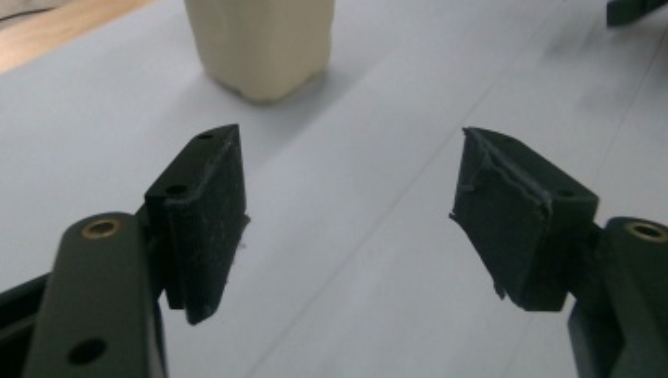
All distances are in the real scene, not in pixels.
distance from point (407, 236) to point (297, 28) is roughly 14.6 centimeters
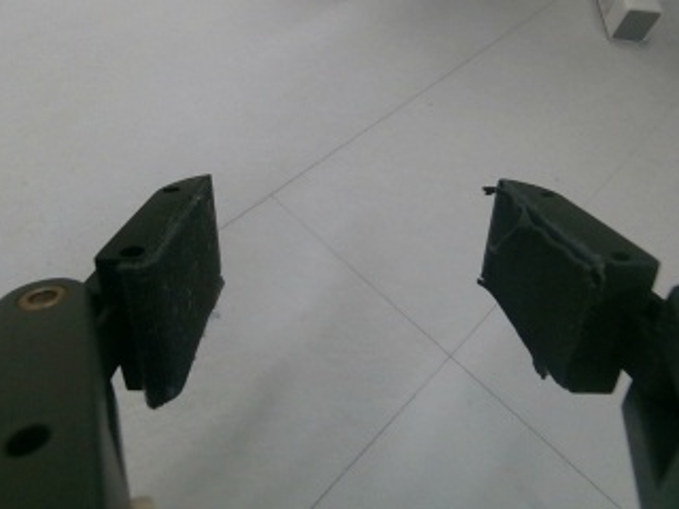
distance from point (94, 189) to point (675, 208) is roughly 24.4 centimeters
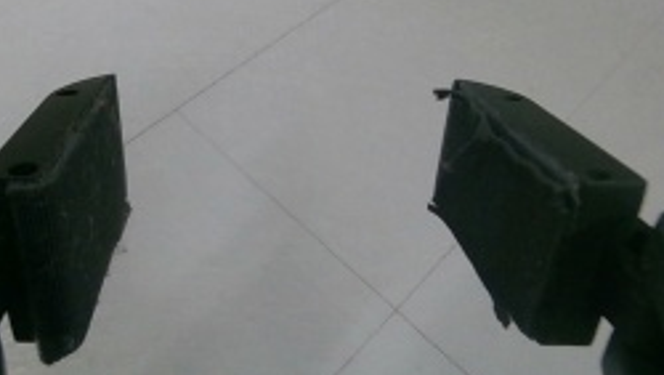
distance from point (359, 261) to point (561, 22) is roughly 13.5 centimeters
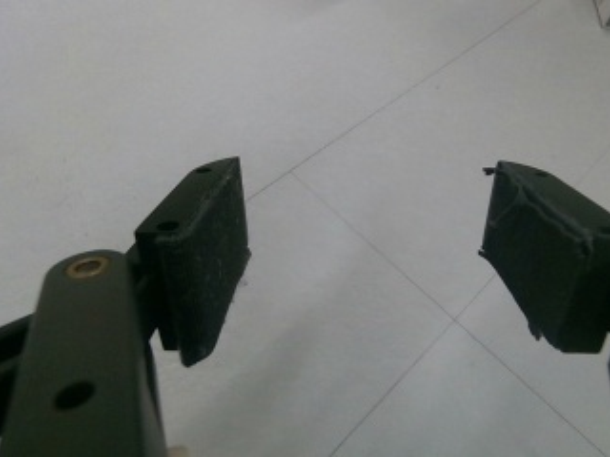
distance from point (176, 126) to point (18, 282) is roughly 9.1 centimeters
